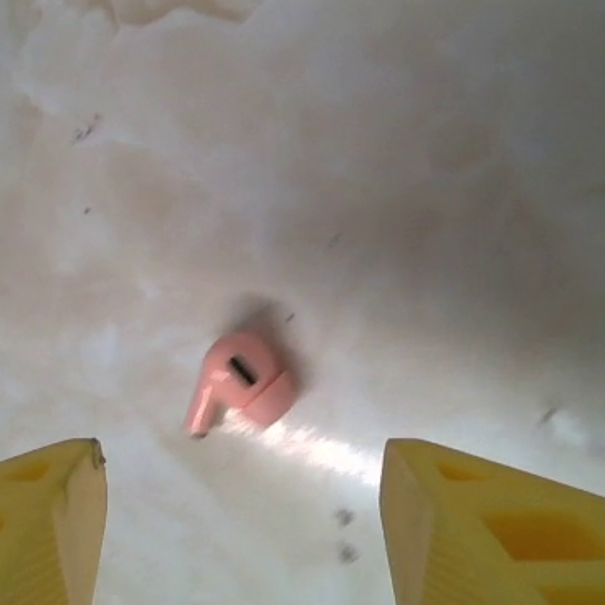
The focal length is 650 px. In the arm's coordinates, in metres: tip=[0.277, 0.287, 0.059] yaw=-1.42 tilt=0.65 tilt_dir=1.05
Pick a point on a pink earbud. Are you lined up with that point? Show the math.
Pink earbud: pixel (240, 384)
Where the gripper would land if it went straight down: (363, 380)
Gap right in the picture ≈ -0.026 m
Gap up in the picture ≈ -0.002 m
Picture right, in the arm's axes = (cos(yaw), sin(yaw)) = (cos(-1.42), sin(-1.42)) = (0.150, -0.989)
Picture up, in the arm's axes = (-sin(yaw), cos(yaw)) = (0.989, 0.150)
Move = gap right * picture right + gap up * picture up = -0.026 * (0.150, -0.989) + (-0.002) * (0.989, 0.150) = (-0.006, 0.025) m
Goal = tip + move = (0.277, 0.287) + (-0.006, 0.025) = (0.271, 0.312) m
Distance to move = sqrt((-0.006)^2 + 0.025^2) = 0.026 m
Lined up (within 0.02 m)? 0.026 >= 0.02, so no
